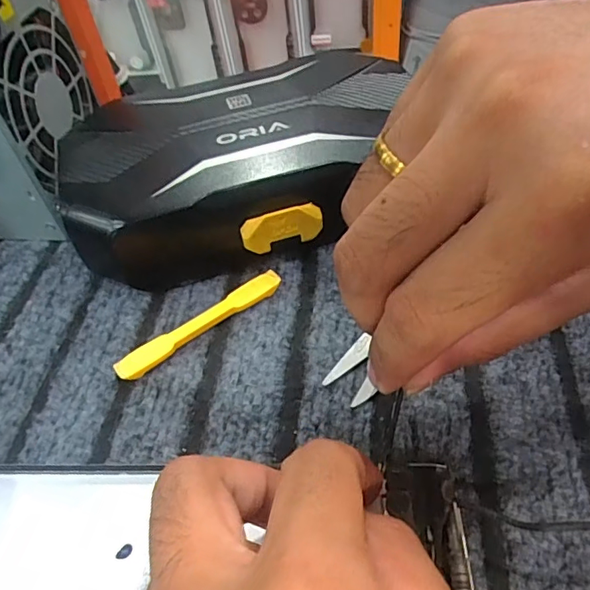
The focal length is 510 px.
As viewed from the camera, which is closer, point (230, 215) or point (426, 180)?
point (426, 180)

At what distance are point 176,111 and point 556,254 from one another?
0.675ft

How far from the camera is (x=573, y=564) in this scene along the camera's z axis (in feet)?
0.51

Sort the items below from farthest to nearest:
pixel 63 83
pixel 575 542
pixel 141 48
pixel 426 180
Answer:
1. pixel 141 48
2. pixel 63 83
3. pixel 575 542
4. pixel 426 180

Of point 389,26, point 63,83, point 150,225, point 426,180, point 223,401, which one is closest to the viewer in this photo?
point 426,180

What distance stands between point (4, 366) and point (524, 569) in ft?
0.71

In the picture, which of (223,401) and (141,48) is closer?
(223,401)

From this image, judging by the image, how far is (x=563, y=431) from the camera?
183 millimetres

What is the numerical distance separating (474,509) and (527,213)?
10.9cm

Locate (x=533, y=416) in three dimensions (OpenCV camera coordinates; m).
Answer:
(0.088, 0.045, 0.187)

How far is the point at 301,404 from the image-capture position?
0.20 m

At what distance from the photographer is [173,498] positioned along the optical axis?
0.12m

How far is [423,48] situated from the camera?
67.2 centimetres

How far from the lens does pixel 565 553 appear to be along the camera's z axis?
0.519 feet

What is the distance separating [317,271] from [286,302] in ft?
0.08

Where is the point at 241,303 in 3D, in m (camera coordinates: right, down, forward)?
(-0.024, 0.004, 0.228)

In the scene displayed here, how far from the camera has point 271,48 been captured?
2.389ft

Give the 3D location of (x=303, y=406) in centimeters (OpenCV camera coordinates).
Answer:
(0.3, 4.3, 19.8)

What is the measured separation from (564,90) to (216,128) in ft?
0.55

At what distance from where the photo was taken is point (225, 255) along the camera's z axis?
24.5cm

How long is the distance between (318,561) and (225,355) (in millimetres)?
132

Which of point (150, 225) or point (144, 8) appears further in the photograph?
point (144, 8)

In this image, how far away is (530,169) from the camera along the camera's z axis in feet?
0.34
